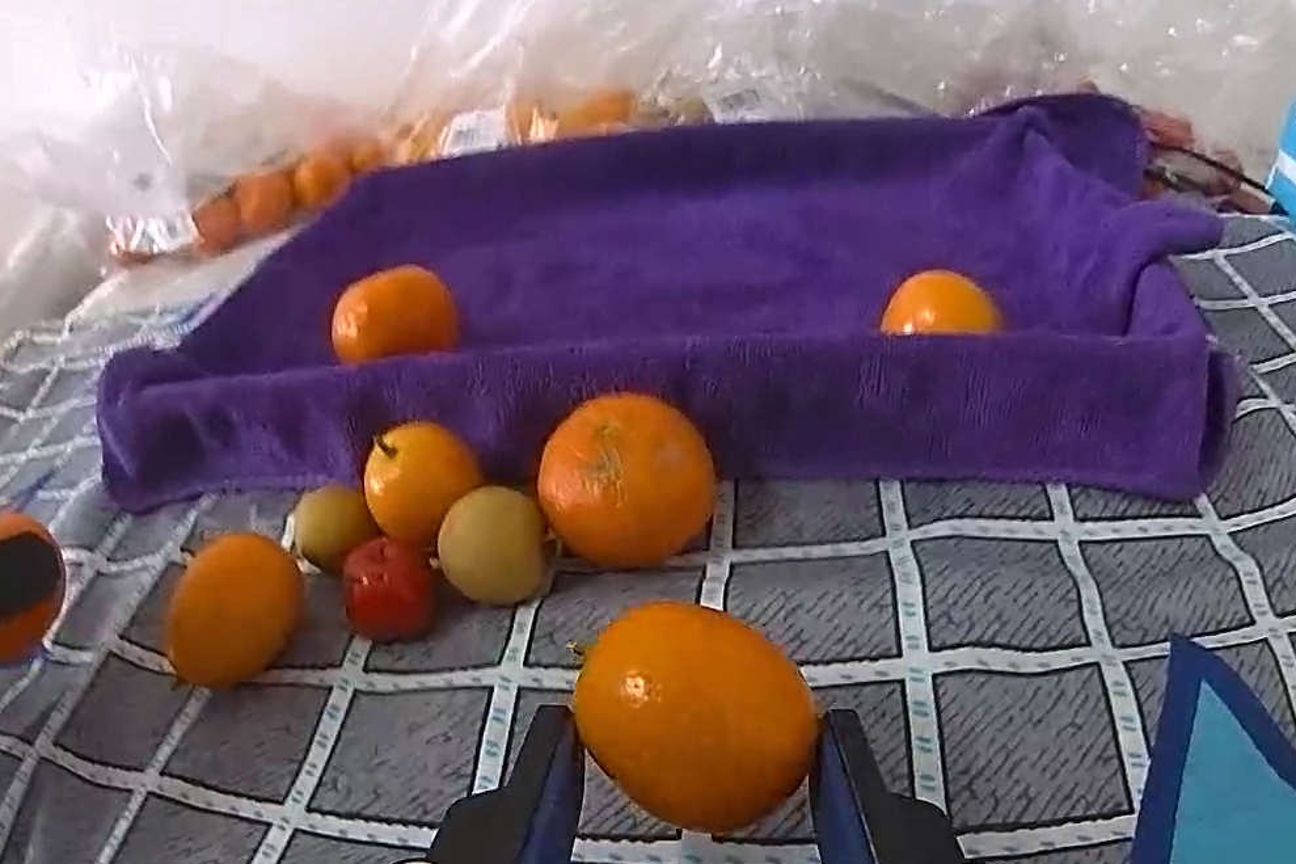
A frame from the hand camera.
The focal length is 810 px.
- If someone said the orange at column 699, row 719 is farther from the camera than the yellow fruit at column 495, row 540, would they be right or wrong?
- wrong
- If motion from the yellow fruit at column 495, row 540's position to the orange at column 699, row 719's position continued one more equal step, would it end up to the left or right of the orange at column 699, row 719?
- right
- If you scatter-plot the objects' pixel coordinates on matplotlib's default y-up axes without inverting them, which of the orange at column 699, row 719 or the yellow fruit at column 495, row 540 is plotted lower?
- the yellow fruit
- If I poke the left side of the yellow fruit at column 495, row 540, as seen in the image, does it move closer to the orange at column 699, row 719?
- yes
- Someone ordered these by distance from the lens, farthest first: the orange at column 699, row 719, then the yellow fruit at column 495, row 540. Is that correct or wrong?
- wrong
